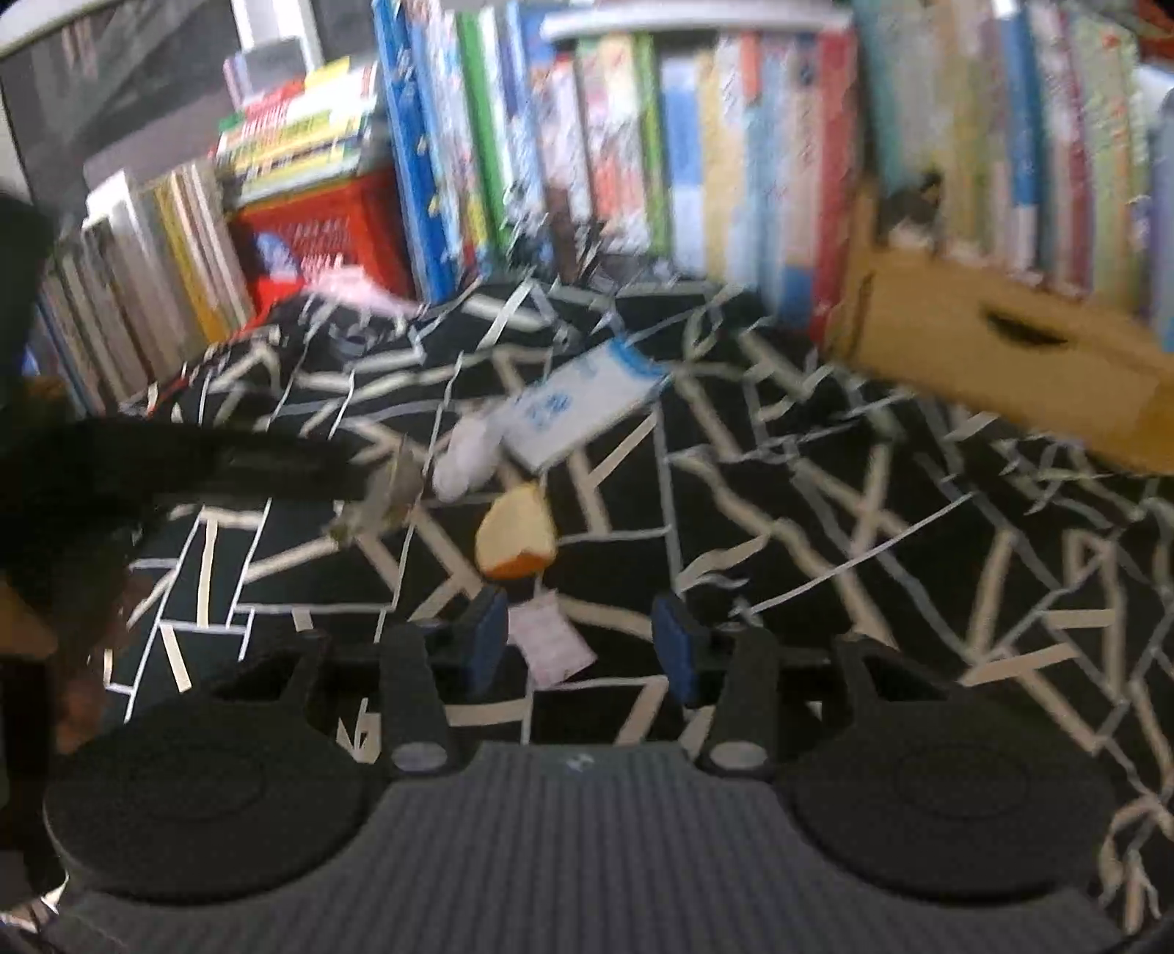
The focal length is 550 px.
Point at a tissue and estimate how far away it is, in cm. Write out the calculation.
Location: (467, 459)
Edge pixels: (448, 442), (497, 467)
Size in pixels = √((497 − 448)² + (467 − 442)²) = 55 px
True size ≈ 3.3 cm
Depth = focal length × true size ÷ size in pixels = 550 × 3.3 ÷ 55 = 33.0 cm
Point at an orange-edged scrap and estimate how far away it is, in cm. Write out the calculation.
Location: (518, 540)
Edge pixels: (474, 537), (554, 526)
Size in pixels = √((554 − 474)² + (537 − 526)²) = 81 px
True size ≈ 4.2 cm
Depth = focal length × true size ÷ size in pixels = 550 × 4.2 ÷ 81 = 28.5 cm
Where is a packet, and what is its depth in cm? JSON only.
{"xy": [580, 408], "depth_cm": 35.3}
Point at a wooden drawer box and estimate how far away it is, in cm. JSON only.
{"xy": [991, 346], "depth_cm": 28.2}
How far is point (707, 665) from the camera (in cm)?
8.5
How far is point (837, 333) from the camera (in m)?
0.347
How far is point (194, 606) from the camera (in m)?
0.272
